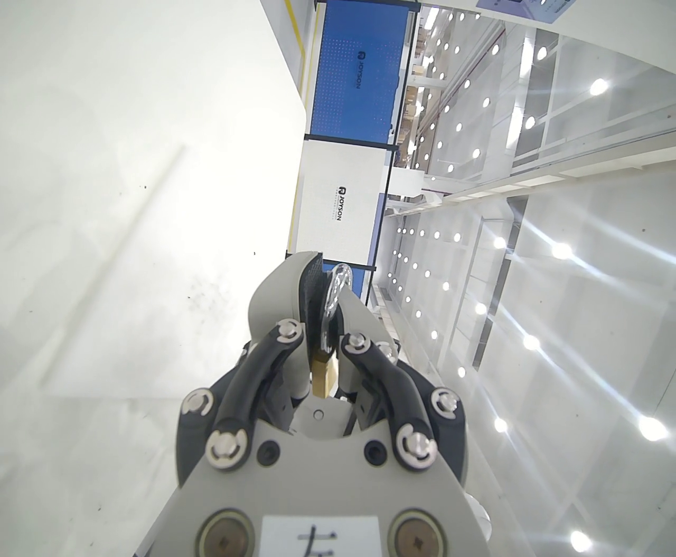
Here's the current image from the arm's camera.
The point at <505, 393> appears at a camera distance of 3.6 meters.
Of the point at <155, 412> and the silver shackle seen at <337, 289>, the one nearer the lens is the silver shackle seen at <337, 289>.
Along the camera's viewing axis, the point at <555, 364> is 3.0 meters out.
